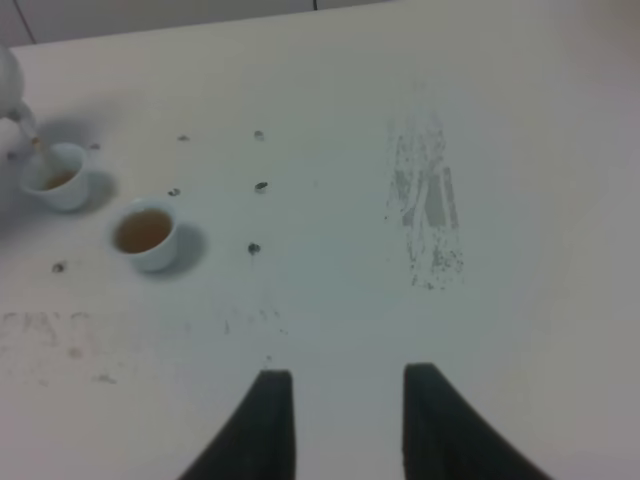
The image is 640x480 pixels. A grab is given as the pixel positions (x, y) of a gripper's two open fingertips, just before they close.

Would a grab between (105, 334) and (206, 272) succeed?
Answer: No

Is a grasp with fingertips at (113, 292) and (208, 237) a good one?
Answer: Yes

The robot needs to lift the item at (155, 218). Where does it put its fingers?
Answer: [[99, 267], [194, 215]]

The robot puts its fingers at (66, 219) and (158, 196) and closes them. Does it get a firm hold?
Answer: No

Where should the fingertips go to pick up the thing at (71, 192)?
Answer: [[20, 211], [103, 161]]

